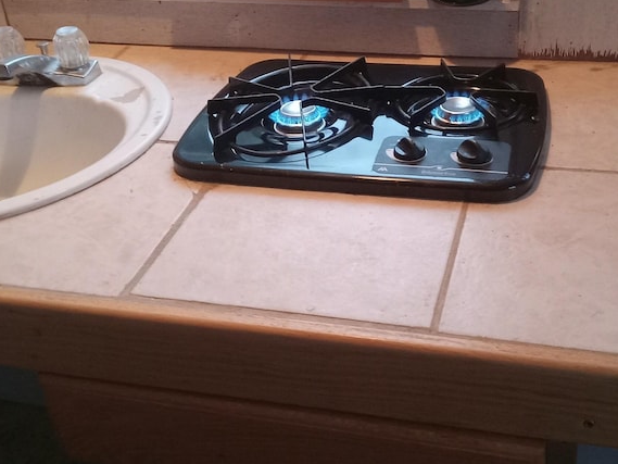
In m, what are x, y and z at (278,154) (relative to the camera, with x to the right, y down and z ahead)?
(-0.04, -0.09, 1.00)

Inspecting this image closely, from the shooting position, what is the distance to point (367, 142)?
1.01 m

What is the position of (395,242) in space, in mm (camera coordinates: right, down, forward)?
(89, 11, 857)

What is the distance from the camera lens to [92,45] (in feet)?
4.55

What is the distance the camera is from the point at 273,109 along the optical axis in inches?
43.0

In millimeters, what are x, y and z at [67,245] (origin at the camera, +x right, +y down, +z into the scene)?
(-254, 13, 915)

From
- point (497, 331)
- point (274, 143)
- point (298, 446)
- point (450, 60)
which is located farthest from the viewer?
point (450, 60)

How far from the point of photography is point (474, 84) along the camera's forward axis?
1.11 meters

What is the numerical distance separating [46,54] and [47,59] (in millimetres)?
51

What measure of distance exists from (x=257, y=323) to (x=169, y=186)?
280 millimetres

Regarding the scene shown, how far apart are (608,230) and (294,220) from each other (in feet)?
1.08

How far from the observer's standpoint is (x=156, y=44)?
1357mm

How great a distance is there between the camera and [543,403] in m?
0.73

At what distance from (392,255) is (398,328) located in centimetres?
11

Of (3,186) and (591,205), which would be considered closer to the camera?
(591,205)

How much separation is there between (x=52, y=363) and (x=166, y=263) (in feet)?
0.51

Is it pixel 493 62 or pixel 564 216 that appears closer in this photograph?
pixel 564 216

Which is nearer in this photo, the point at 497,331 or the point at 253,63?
the point at 497,331

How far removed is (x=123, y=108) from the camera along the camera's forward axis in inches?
46.7

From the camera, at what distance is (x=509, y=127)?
1010mm

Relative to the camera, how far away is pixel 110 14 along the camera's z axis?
4.44 ft

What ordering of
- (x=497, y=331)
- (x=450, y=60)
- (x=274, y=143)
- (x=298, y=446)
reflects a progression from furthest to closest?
(x=450, y=60) → (x=274, y=143) → (x=298, y=446) → (x=497, y=331)

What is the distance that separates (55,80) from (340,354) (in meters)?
0.70
